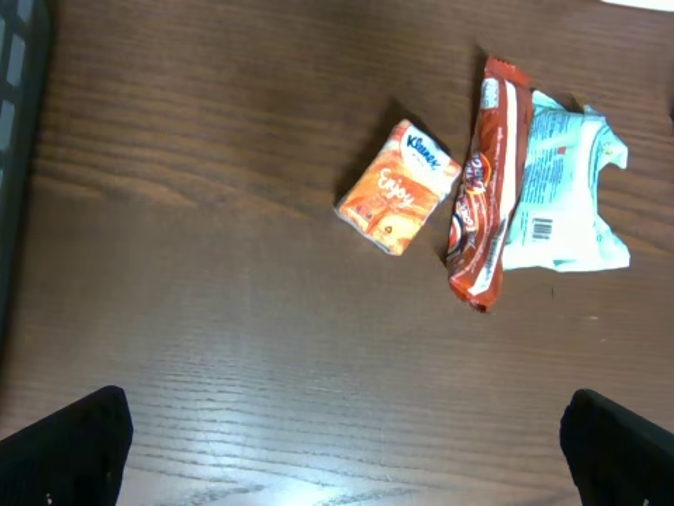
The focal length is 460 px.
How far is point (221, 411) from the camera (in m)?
0.301
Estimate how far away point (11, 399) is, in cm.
28.6
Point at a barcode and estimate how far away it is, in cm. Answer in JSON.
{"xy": [541, 222], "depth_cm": 29.6}
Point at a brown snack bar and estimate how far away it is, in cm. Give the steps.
Pixel: (494, 167)
Edges: (466, 301), (515, 67)
Apparent span = sqrt((515 - 466)^2 + (301 - 67)^2) = 239 px
True span: about 16.3 cm
Distance from the camera = focal length * true span / apparent span = 460 * 16.3 / 239 = 31.4 cm
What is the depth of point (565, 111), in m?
0.307
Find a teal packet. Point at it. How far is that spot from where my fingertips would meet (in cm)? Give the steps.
Where the fingertips would meet: at (339, 415), depth: about 9.5 cm
Teal packet: at (562, 239), depth: about 29.4 cm
Forward = object depth - fingertip depth = 29.4 - 9.5 = 19.9 cm
Right of the fingertips: about 14.2 cm
Down from the fingertips: about -4.3 cm
Distance = sqrt(forward^2 + right^2 + down^2) = sqrt(19.9^2 + 14.2^2 + (-4.3)^2) = 24.8 cm
